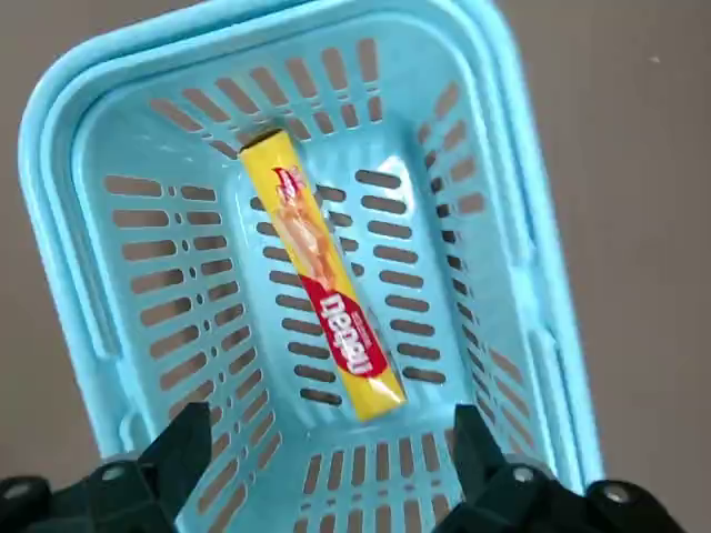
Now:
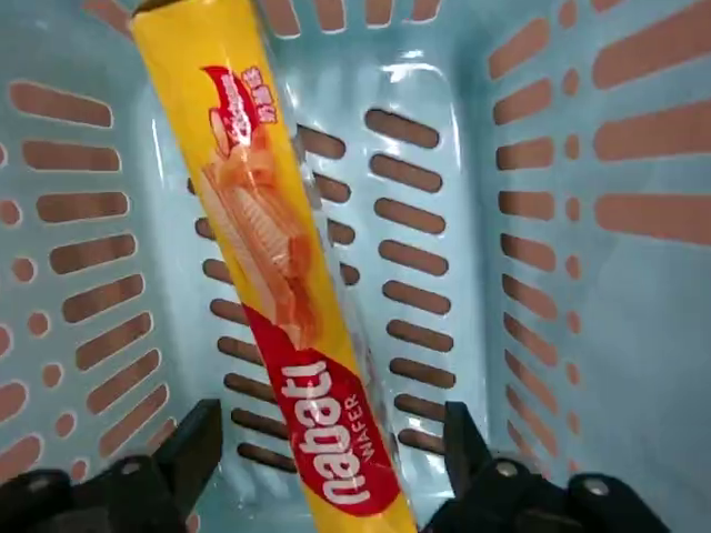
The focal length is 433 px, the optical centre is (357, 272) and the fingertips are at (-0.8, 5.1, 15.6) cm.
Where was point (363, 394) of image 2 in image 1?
[362, 312]
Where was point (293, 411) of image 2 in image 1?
[328, 323]
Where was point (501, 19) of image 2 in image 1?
[417, 112]
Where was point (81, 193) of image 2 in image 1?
[207, 236]
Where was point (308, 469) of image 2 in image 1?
[338, 355]
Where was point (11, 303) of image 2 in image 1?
[190, 287]
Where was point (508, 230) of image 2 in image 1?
[442, 228]
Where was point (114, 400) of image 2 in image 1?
[233, 346]
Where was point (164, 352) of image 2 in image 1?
[252, 328]
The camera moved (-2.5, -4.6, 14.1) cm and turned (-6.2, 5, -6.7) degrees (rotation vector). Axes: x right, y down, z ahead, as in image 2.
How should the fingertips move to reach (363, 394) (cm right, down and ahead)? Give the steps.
In image 1: (362, 312)
Lens distortion: small
Corrected for the turn = (362, 312) rotated by (6.2, -5, 6.7) degrees = (322, 263)
Shift in y = 263 - 394 = -131 px
Pixels from centre = 263 - 272 = -9 px
Depth = (focal length × move down - pixels from centre × move ahead) / shift = (433 × (-4.6) - (-9) × 14.1) / (-131) = (-1991.8 - (-126.9)) / (-131) = -1864.9 / (-131) = 14.2 cm
Right of the camera = (x - centre x) × depth / focal length = (363 - 357) × 14.2 / 433 = 0.2 cm
Down from the camera = (y - centre y) × depth / focal length = (394 - 272) × 14.2 / 433 = 4.0 cm
Offset = (right, down, depth) - fingertips = (0.2, 4.0, 14.2) - (-0.8, 5.1, 15.6) = (1.0, -1.1, -1.4) cm
Would closing now pinch that exact spot? maybe
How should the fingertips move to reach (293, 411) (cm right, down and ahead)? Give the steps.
In image 1: (328, 323)
Lens distortion: small
Corrected for the turn = (328, 323) rotated by (6.2, -5, 6.7) degrees = (287, 270)
Shift in y = 270 - 411 = -141 px
Pixels from centre = 270 - 272 = -2 px
Depth = (focal length × move down - pixels from centre × move ahead) / shift = (433 × (-4.6) - (-2) × 14.1) / (-141) = (-1991.8 - (-28.2)) / (-141) = -1963.6 / (-141) = 13.9 cm
Right of the camera = (x - centre x) × depth / focal length = (293 - 357) × 13.9 / 433 = -2.1 cm
Down from the camera = (y - centre y) × depth / focal length = (411 - 272) × 13.9 / 433 = 4.5 cm
Offset = (right, down, depth) - fingertips = (-2.1, 4.5, 13.9) - (-0.8, 5.1, 15.6) = (-1.3, -0.6, -1.7) cm
Would closing now pinch that exact spot? yes
